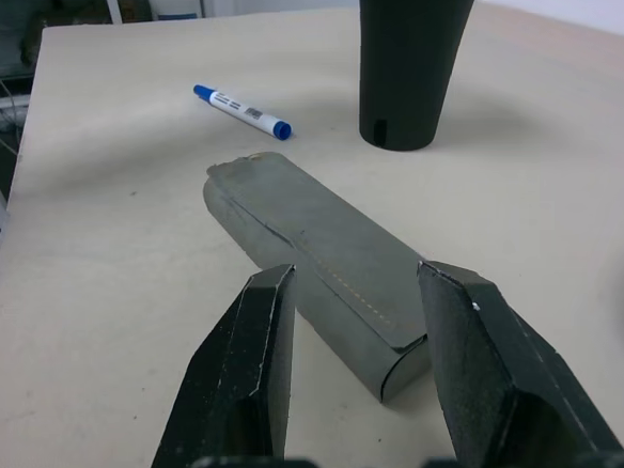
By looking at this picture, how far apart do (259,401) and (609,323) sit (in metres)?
0.189

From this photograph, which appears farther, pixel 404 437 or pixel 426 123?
pixel 426 123

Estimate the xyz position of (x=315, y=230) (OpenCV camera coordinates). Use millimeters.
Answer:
(2, -2, 188)

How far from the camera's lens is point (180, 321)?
181 millimetres

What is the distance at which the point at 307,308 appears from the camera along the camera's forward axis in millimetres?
170

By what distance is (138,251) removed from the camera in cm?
21.6

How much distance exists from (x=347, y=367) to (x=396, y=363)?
1.22 inches

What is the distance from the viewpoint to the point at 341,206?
205 mm

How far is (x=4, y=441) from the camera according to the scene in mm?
137

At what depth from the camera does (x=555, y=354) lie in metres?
0.066

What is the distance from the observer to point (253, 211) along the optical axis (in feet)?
0.647

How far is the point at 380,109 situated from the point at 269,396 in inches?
10.27

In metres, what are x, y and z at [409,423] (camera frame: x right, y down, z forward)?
(0.034, 0.066, 0.145)

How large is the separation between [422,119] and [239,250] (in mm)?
162

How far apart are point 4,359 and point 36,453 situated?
47 millimetres

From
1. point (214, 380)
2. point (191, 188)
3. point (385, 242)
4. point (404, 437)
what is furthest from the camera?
point (191, 188)

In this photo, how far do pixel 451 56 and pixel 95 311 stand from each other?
25.1 centimetres

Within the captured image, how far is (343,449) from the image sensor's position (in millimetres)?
137

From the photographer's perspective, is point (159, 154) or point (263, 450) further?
point (159, 154)

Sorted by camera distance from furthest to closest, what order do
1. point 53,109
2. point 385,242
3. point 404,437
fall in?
point 53,109 > point 385,242 > point 404,437

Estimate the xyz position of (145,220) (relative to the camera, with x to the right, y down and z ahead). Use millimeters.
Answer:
(-94, -7, 237)

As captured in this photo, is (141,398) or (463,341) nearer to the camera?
(463,341)

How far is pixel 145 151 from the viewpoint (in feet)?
0.984
